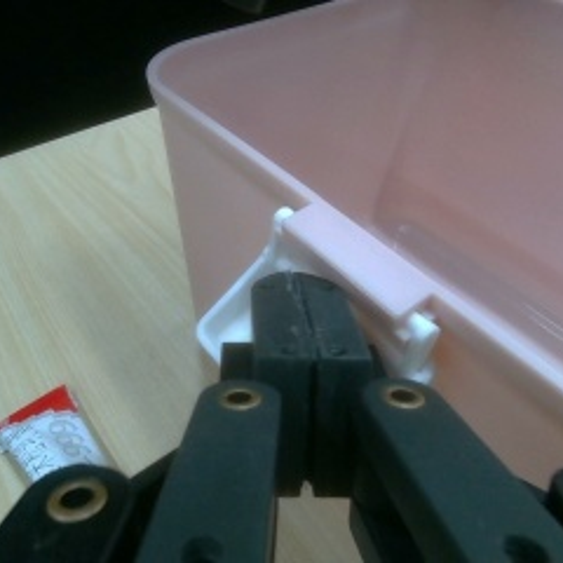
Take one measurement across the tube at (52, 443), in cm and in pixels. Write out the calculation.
Actual size: about 3.0 cm
Opposite edges: (17, 464), (88, 423)
Size in pixels = sqrt((88 - 17)^2 + (464 - 423)^2) = 82 px
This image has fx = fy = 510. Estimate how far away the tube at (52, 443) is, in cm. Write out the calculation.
Distance = focal length * actual size / size in pixels = 510 * 3.0 / 82 = 18.7 cm
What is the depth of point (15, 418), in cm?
20.5
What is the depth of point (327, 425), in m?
0.074
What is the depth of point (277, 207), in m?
0.116
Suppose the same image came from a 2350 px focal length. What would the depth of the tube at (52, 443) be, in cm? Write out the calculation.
Distance = focal length * actual size / size in pixels = 2350 * 3.0 / 82 = 86.0 cm
